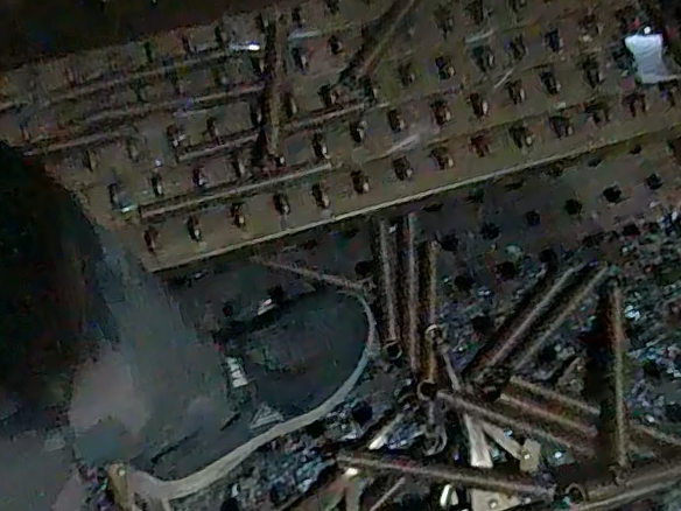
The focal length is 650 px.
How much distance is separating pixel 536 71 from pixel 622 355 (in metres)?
0.319

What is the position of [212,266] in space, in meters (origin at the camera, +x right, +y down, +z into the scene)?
(-0.130, 0.011, 0.664)

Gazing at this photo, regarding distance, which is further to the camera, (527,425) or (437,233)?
(437,233)

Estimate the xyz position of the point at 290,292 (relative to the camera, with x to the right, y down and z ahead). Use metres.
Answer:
(-0.052, 0.039, 0.689)

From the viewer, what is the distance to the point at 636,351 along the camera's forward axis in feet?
2.262

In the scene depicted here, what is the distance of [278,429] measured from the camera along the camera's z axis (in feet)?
2.072

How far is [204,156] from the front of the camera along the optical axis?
68.1 centimetres

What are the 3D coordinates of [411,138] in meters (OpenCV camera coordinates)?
(0.075, -0.125, 0.693)

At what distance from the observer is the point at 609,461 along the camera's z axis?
619 mm

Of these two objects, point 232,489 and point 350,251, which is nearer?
point 232,489

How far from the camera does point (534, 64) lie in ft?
2.364

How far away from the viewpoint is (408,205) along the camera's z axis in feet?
2.315

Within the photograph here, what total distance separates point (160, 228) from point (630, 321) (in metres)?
0.506

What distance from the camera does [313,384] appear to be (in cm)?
64.8

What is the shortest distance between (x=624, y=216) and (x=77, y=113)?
0.616 m

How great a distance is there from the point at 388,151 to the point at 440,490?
13.46 inches

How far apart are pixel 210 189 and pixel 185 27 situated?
0.184 meters

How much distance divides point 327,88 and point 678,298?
1.463 ft

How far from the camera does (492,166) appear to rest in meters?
0.688

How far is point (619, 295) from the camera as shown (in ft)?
2.339

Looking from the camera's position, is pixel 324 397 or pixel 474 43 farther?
pixel 474 43
